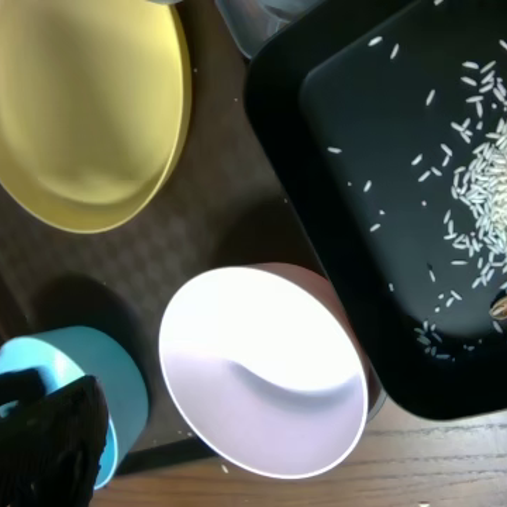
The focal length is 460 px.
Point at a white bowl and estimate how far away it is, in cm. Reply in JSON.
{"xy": [262, 364], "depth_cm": 28.8}
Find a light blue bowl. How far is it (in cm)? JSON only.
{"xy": [69, 352], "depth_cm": 29.5}
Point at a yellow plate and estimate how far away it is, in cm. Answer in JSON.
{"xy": [72, 65], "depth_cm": 28.7}
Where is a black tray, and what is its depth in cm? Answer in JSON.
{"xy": [331, 96], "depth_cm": 23.0}
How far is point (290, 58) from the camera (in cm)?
21.1
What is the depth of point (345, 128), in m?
0.231
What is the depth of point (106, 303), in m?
0.333
